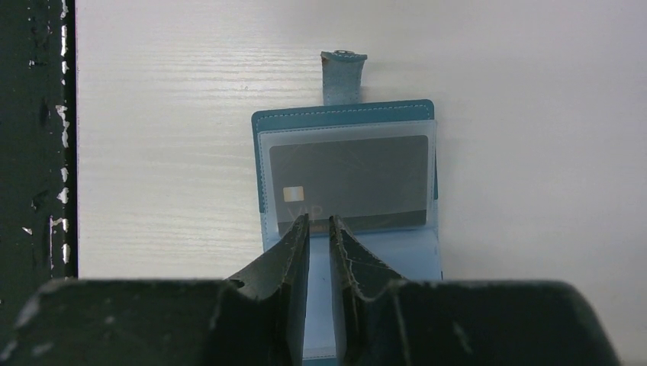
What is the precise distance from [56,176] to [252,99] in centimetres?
12.3

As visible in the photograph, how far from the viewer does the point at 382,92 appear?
0.639 feet

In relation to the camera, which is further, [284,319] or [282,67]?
[282,67]

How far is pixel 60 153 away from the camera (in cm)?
19.1

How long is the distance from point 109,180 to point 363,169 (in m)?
0.15

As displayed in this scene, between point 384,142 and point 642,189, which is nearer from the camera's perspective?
point 384,142

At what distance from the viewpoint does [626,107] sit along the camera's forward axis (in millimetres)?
198

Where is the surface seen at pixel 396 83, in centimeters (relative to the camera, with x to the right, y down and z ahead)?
(4.4, -6.0, 19.5)

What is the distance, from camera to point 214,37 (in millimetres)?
191

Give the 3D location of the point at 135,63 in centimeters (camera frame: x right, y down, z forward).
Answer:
(-10.9, -7.0, 19.1)

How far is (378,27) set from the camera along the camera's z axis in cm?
19.3

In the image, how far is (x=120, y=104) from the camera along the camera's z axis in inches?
7.53

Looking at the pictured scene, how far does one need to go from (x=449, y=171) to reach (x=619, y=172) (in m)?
0.10

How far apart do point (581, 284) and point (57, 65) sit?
340 mm

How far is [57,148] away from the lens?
191 mm

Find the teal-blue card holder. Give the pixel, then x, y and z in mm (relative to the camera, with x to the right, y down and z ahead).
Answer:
[346,114], at (14, -39, 185)

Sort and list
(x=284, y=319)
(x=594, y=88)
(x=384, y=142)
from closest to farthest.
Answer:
(x=284, y=319) → (x=384, y=142) → (x=594, y=88)

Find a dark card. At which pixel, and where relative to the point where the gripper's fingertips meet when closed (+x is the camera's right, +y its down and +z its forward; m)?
(352, 179), offset (0.018, -0.019, 0.031)

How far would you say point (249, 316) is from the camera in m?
0.04
